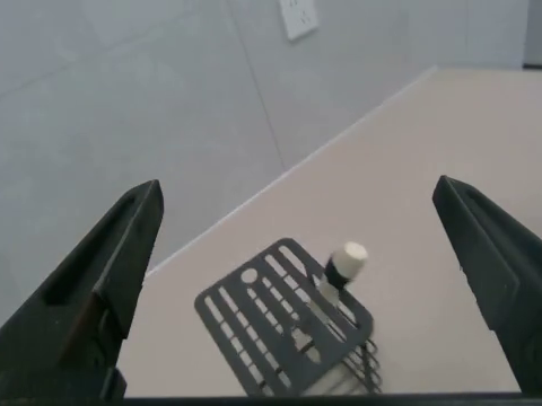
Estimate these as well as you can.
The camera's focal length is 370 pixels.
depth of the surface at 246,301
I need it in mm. 333
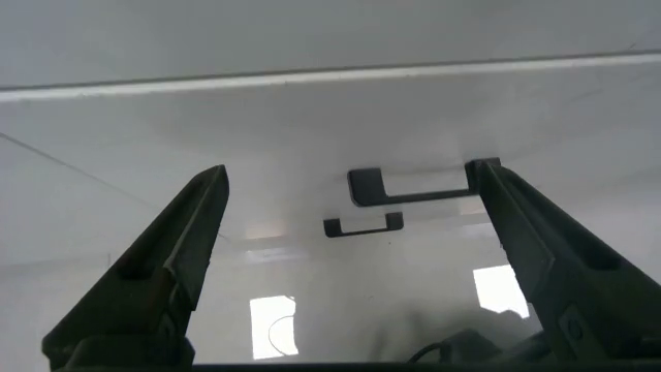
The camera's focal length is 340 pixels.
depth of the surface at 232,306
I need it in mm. 637
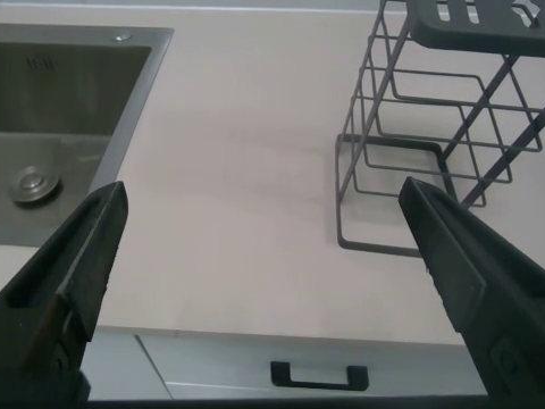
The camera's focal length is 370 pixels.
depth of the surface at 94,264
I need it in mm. 95
